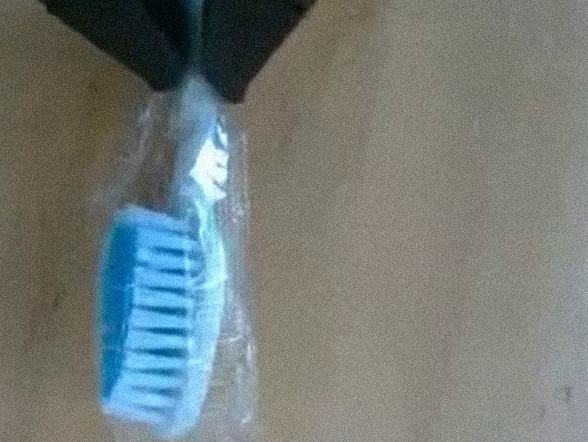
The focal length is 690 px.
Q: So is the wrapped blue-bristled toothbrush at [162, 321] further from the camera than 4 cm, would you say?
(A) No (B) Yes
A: (B) Yes
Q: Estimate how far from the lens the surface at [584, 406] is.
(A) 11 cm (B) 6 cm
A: (A) 11 cm
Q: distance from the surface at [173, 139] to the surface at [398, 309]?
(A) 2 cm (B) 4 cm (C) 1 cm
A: (B) 4 cm
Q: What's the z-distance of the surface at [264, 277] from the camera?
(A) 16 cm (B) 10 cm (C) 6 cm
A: (B) 10 cm
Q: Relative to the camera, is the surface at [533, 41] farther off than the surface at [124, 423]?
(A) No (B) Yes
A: (B) Yes
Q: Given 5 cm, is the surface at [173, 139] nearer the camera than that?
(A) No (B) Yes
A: (A) No
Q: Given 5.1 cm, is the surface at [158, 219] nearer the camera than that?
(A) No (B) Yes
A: (A) No
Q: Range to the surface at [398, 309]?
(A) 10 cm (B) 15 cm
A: (A) 10 cm
